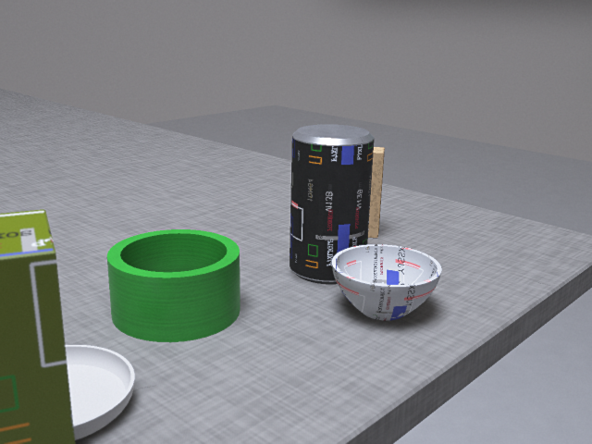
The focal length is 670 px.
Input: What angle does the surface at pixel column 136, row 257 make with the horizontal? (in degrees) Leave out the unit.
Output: 90
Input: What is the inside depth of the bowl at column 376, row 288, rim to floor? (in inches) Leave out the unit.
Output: 1.3
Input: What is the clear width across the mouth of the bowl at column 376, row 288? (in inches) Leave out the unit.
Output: 2.9
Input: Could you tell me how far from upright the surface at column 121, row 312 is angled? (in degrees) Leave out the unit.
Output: 0
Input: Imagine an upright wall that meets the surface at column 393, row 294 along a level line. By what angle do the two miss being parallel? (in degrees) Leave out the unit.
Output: 14
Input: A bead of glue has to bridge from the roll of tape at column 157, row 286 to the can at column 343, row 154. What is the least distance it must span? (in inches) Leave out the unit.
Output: 2.5
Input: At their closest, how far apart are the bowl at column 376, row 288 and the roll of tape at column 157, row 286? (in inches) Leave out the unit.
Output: 2.7
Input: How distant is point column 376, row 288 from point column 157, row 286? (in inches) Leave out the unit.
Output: 5.8
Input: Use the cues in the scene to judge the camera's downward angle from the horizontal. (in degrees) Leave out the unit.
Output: 19
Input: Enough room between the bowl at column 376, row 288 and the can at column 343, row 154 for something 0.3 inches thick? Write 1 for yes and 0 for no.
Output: 1
